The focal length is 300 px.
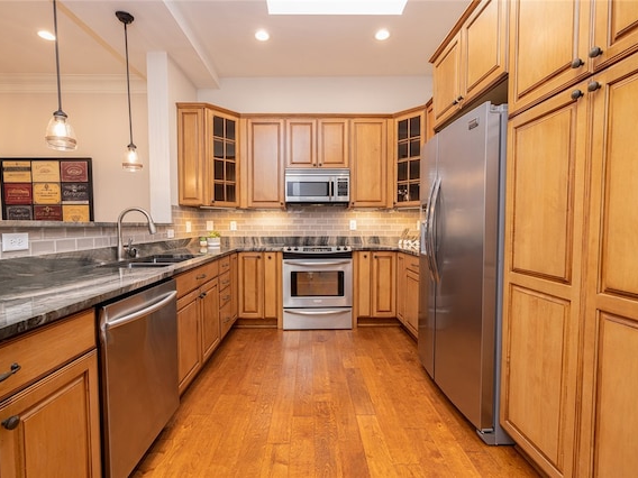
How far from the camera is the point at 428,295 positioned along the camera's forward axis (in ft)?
7.13

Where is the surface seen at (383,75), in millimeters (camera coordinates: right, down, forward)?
(811, -2075, 3817)

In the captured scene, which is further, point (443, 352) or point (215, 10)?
point (215, 10)

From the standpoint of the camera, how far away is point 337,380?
2227mm

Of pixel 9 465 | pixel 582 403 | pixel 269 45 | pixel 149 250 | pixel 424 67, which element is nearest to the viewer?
pixel 9 465

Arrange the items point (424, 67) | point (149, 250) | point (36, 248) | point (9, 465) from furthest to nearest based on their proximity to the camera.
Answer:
point (424, 67) > point (149, 250) > point (36, 248) > point (9, 465)

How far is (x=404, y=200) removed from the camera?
3564 millimetres

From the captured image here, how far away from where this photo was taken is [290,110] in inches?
150

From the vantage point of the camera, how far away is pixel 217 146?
3366 mm

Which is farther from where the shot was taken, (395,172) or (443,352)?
(395,172)

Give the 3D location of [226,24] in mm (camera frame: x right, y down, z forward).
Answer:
(-855, -1973, 2705)

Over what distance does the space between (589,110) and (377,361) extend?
215 centimetres

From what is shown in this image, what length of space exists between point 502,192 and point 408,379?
151cm

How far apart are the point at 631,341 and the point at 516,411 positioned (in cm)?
72

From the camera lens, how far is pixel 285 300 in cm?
333

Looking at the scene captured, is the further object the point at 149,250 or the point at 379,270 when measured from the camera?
the point at 379,270

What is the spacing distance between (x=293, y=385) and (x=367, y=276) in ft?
5.29

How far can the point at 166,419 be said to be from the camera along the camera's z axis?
154 cm

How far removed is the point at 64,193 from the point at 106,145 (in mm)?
812

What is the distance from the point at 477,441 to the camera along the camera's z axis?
64.1 inches

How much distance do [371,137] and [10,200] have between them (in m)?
4.61

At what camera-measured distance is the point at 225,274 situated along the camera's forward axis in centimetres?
291

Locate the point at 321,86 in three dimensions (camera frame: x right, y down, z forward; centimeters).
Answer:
(3, -195, 382)
